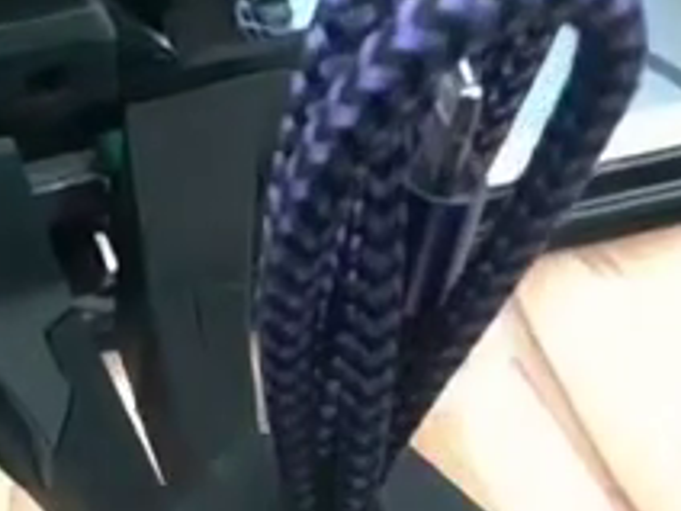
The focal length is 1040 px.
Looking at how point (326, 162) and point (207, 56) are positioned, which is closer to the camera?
point (326, 162)

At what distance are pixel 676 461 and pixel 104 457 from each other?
1.306 ft

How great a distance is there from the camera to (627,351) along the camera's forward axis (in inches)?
22.23

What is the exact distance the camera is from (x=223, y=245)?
0.152 m

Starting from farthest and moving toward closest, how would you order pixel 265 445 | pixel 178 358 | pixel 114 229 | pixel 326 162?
pixel 114 229
pixel 178 358
pixel 265 445
pixel 326 162

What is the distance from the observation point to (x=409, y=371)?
0.089 meters

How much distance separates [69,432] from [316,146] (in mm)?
73

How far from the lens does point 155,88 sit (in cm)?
15.9

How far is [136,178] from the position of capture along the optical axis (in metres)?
0.149

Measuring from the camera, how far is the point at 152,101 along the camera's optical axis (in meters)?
0.152

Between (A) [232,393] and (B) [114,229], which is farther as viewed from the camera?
(B) [114,229]

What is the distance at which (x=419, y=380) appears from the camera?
0.296 ft

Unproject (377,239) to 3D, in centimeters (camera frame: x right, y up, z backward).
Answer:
(0.2, 0.1, -8.0)

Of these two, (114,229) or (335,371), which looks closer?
(335,371)

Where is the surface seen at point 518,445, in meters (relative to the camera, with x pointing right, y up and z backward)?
(0.083, -0.090, -0.506)

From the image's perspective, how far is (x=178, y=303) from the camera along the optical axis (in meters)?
0.146

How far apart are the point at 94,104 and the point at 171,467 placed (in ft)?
0.191

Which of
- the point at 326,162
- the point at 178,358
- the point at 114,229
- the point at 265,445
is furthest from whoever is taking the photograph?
the point at 114,229

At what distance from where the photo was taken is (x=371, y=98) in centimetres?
7.5

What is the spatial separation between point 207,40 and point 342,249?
99 mm

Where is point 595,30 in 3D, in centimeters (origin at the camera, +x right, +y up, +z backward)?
(1.7, 1.5, -7.3)

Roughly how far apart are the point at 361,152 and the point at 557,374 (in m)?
0.496

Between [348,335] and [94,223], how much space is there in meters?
0.098
